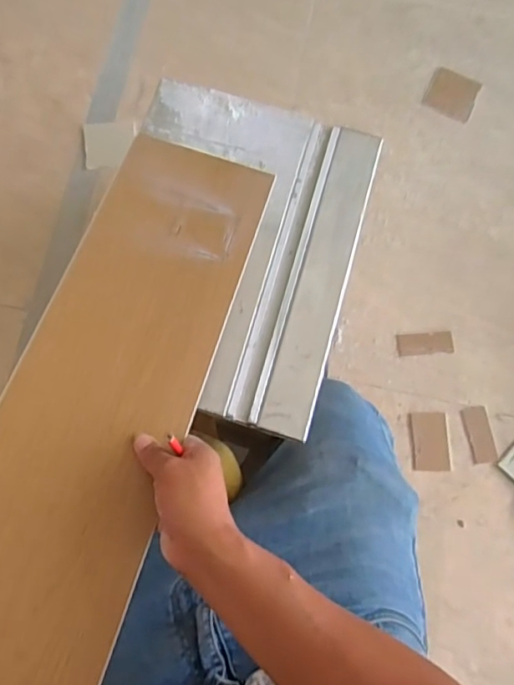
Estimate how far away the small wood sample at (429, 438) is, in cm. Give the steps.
Opposite edges: (426, 412), (432, 472)
Real span ≈ 9.8 cm
Span in pixels = √((432 - 426)² + (472 - 412)²) = 60 px
Focal length ≈ 530 px
Depth = focal length × real span / span in pixels = 530 × 9.8 / 60 = 86.6 cm
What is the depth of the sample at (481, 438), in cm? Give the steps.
Opposite edges: (471, 406), (488, 464)
Real span ≈ 9.7 cm
Span in pixels = √((488 - 471)² + (464 - 406)²) = 60 px
Depth = focal length × real span / span in pixels = 530 × 9.7 / 60 = 85.7 cm
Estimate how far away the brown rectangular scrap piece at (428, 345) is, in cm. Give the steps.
Opposite edges: (396, 346), (453, 341)
Real span ≈ 9.6 cm
Span in pixels = √((453 - 396)² + (346 - 341)²) = 57 px
Depth = focal length × real span / span in pixels = 530 × 9.6 / 57 = 89.3 cm
